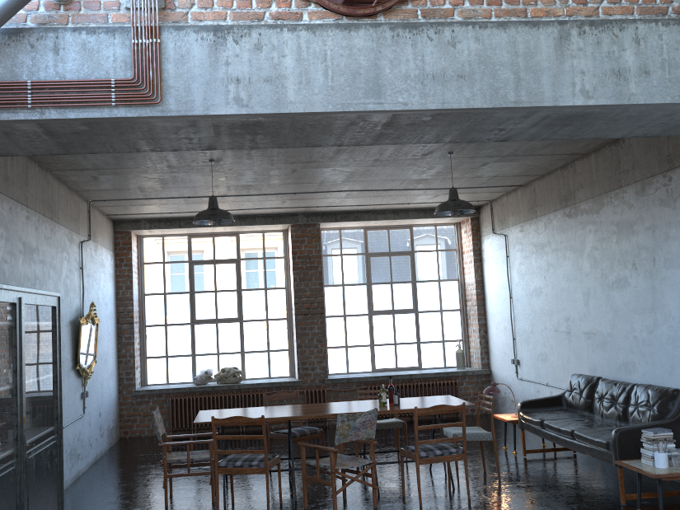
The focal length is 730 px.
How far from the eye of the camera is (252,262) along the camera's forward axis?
14217mm

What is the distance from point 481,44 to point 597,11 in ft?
3.37

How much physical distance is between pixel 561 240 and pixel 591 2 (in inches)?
205

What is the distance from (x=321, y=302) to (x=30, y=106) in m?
8.94

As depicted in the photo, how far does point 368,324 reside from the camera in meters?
14.4

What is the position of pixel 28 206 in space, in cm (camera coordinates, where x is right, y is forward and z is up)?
(-340, 783, 53)

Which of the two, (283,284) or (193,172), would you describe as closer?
(193,172)

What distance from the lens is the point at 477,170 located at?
10426 mm

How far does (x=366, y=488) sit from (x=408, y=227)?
23.7 feet

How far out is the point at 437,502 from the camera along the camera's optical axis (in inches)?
297

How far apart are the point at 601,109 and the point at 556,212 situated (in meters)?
5.07

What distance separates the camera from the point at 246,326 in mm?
14089

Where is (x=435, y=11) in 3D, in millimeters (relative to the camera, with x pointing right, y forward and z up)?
(727, 5582, 1852)

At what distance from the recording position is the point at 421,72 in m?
5.41

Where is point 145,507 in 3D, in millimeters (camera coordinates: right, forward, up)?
(-2096, 7825, -2726)

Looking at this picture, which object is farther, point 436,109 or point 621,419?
point 621,419

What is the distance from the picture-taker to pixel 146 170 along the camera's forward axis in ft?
29.9

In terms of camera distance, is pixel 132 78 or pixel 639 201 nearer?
pixel 132 78

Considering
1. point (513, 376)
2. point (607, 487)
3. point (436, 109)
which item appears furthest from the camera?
point (513, 376)

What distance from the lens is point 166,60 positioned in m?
5.17

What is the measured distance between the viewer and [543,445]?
10.4m

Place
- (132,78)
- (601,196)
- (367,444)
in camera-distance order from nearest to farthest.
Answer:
(132,78) → (601,196) → (367,444)

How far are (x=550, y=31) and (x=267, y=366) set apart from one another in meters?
9.79
